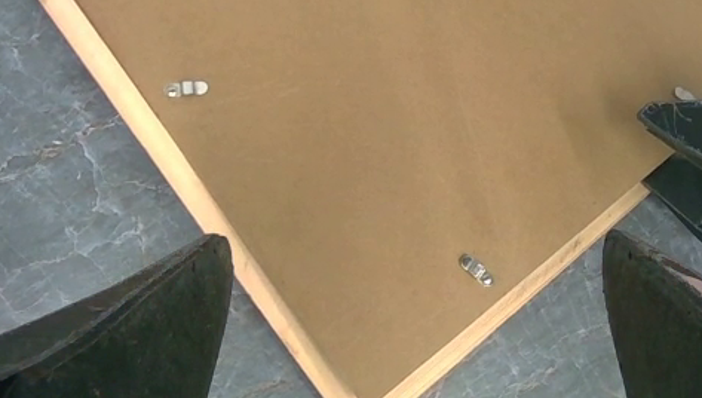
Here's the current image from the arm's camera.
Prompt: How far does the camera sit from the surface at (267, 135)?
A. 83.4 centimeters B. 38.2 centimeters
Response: B

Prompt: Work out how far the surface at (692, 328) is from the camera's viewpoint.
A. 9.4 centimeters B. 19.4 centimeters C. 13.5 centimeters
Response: A

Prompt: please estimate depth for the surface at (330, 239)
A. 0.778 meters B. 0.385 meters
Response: B

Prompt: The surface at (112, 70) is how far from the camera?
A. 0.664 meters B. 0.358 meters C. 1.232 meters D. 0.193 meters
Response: B

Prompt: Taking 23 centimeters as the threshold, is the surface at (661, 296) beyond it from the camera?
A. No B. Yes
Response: A

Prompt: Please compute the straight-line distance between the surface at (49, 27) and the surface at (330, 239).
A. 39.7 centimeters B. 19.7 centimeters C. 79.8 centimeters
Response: B

